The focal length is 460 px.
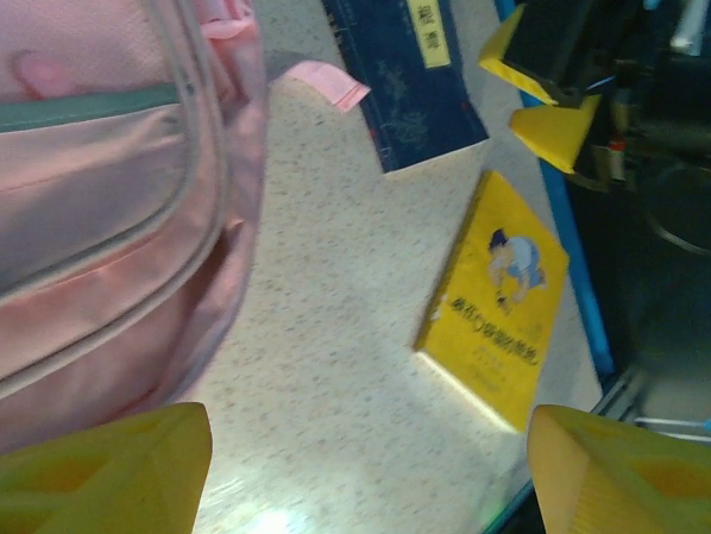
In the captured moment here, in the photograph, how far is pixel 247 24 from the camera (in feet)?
0.817

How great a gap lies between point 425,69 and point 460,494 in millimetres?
362

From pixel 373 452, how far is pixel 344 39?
31.1 centimetres

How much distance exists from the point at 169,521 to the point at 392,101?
358 millimetres

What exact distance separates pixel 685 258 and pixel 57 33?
1.981 feet

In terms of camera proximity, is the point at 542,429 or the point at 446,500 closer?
the point at 542,429

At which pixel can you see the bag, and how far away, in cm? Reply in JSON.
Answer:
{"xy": [88, 189], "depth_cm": 17.8}

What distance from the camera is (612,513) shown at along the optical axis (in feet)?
0.208

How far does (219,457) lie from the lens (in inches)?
10.23

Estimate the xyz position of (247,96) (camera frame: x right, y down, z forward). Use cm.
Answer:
(-5.6, -8.9, 24.0)

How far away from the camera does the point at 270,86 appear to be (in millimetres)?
317

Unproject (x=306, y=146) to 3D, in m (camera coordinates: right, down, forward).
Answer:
(-0.035, -0.086, 0.329)

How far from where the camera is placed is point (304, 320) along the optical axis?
308mm

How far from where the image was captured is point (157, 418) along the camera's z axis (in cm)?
8.3

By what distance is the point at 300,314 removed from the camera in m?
0.307

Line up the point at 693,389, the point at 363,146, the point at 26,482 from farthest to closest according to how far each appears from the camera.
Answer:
the point at 693,389, the point at 363,146, the point at 26,482

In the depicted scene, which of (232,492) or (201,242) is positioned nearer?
(201,242)

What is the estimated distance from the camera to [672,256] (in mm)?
527
